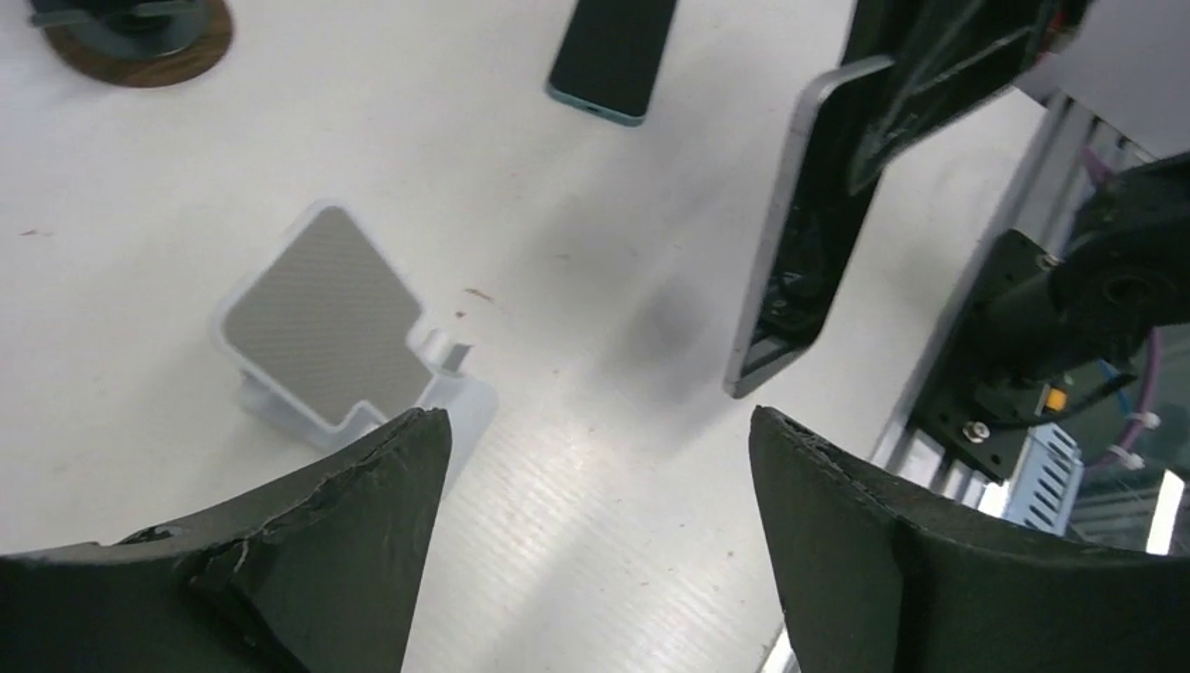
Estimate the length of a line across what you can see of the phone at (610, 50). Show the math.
Physical size ~ 6.7 cm
Edges: (565, 37), (659, 65)
Apparent size = sqrt((659 - 565)**2 + (65 - 37)**2) = 98 px
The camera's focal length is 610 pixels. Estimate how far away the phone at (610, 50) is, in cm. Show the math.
Distance from the camera = focal length * physical size / apparent size = 610 * 6.7 / 98 = 41.7 cm
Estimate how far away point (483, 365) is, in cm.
31.8
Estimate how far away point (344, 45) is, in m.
0.38
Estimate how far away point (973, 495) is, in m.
0.36
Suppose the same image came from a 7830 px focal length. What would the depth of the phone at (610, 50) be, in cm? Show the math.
Distance from the camera = focal length * physical size / apparent size = 7830 * 6.7 / 98 = 535.3 cm
